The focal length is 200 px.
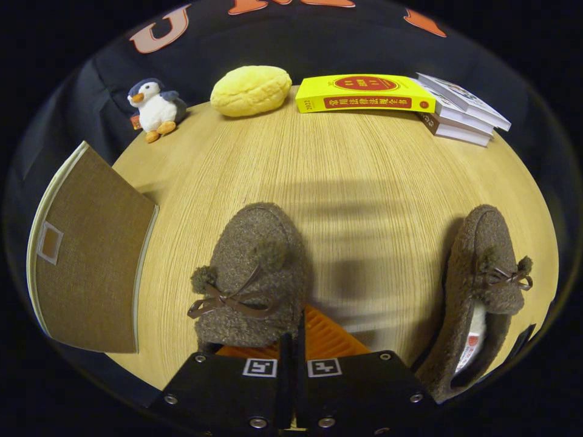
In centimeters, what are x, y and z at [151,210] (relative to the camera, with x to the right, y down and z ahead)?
(-21.6, -1.7, 25.4)

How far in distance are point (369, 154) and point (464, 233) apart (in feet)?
0.60

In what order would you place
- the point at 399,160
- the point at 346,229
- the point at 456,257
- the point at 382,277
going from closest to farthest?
the point at 456,257 → the point at 382,277 → the point at 346,229 → the point at 399,160

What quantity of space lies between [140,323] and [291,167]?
13.23 inches

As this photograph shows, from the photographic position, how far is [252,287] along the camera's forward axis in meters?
0.11

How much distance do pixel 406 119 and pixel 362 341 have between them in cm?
43.4

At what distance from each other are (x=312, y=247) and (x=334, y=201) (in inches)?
2.69

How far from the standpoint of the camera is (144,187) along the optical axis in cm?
31.9

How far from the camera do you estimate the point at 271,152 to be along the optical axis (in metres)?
0.29

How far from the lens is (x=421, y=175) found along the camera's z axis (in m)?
0.23

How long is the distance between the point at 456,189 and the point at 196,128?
542 millimetres

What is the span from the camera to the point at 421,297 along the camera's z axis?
0.15 meters

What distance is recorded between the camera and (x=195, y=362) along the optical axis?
5.8cm

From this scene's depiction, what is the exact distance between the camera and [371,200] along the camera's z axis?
0.721 feet

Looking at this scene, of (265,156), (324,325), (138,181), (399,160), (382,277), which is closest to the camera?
(324,325)

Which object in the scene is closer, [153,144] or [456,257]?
[456,257]

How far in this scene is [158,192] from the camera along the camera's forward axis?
11.74 inches

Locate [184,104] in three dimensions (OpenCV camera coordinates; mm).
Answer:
(-320, -396, 436)

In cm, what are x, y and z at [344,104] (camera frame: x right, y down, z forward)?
(10.0, -25.2, 31.3)

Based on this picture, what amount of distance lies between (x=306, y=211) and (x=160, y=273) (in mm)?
212

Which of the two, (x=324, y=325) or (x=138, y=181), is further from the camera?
(x=138, y=181)

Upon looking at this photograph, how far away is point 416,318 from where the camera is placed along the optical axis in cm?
14.1

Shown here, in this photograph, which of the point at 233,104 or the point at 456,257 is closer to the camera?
the point at 456,257
